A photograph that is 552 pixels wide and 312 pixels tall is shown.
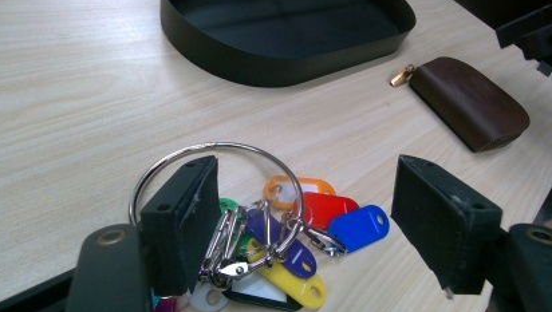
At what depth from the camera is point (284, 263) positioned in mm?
146

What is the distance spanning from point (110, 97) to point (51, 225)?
0.09 meters

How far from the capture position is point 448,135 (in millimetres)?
269

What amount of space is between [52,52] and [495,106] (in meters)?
0.36

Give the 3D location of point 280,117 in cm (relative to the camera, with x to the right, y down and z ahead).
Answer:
(0.4, -2.9, 21.8)

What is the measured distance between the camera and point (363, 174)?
21.0cm

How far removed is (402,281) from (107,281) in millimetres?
166

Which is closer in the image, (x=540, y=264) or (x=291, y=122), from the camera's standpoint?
(x=540, y=264)

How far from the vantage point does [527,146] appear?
30.2cm

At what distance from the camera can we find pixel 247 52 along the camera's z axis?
0.663 feet

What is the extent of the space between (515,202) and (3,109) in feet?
1.21

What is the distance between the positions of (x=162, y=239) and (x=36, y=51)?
7.62 inches

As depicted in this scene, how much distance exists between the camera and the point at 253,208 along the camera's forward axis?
6.48 inches

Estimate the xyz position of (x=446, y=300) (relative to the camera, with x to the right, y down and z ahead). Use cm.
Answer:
(10.2, 8.7, 17.1)

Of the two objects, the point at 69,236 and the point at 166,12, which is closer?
the point at 69,236

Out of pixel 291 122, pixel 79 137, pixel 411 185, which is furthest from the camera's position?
pixel 291 122

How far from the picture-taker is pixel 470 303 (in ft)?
0.57

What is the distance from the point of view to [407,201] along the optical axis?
90 mm

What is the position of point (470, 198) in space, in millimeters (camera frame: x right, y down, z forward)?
(47, 10, 70)

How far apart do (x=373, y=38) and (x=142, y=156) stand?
0.937ft

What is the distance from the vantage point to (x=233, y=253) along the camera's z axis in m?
0.14

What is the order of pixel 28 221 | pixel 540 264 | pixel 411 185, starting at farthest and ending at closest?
pixel 28 221 > pixel 411 185 > pixel 540 264

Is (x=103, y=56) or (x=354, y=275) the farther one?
(x=103, y=56)
